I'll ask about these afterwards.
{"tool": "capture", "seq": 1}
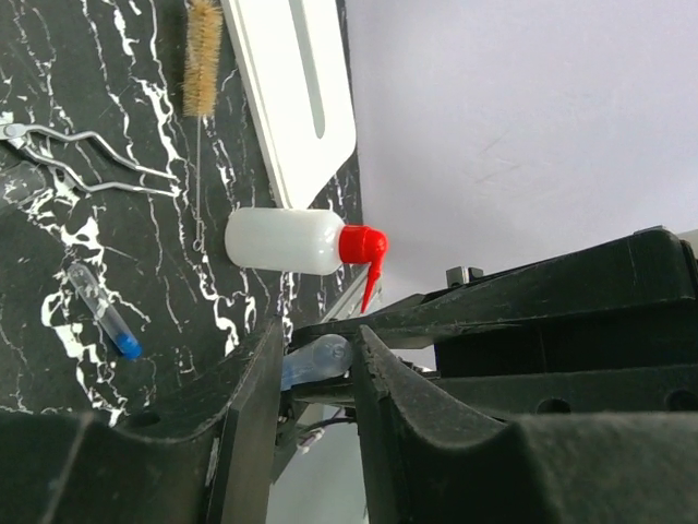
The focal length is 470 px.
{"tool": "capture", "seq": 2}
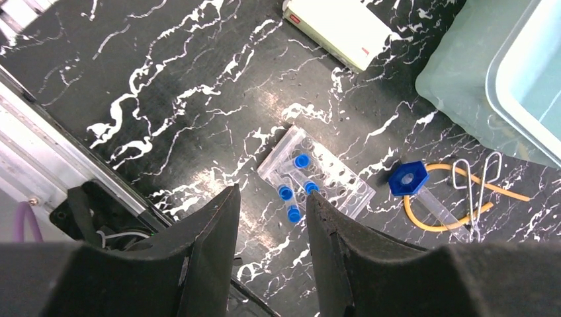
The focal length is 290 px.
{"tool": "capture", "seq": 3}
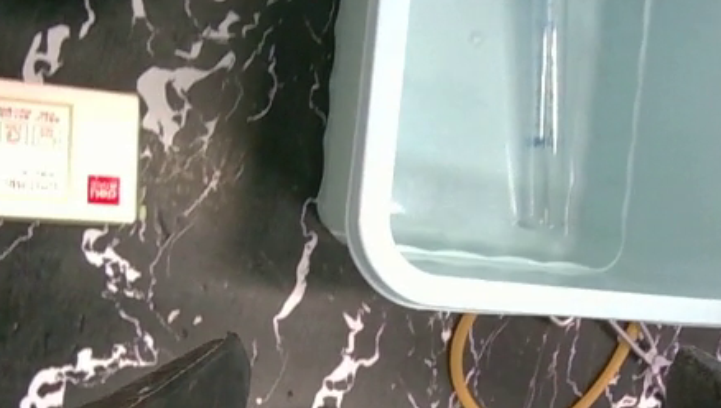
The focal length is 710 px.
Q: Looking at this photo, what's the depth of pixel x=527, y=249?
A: Looks like 42.4 centimeters.
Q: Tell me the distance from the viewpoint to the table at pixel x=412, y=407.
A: Estimated at 40.4 centimeters.
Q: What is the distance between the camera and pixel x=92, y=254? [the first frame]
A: Its depth is about 30.6 centimeters.
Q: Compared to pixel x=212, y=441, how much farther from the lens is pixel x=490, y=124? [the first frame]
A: 62.5 centimeters behind.
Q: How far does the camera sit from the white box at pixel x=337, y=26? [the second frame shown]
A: It's 31.2 centimeters away.
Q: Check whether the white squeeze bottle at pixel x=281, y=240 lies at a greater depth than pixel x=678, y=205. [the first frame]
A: no
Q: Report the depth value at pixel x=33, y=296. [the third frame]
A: Around 34.7 centimeters.
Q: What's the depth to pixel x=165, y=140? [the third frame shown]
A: Somewhere near 36.6 centimeters.
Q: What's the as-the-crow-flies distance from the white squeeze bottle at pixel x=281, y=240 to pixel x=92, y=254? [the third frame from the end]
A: Looks like 16.1 centimeters.
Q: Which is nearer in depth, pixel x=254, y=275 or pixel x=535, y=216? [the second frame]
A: Pretty sure it's pixel x=254, y=275.
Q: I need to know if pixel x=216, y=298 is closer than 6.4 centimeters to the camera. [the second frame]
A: no
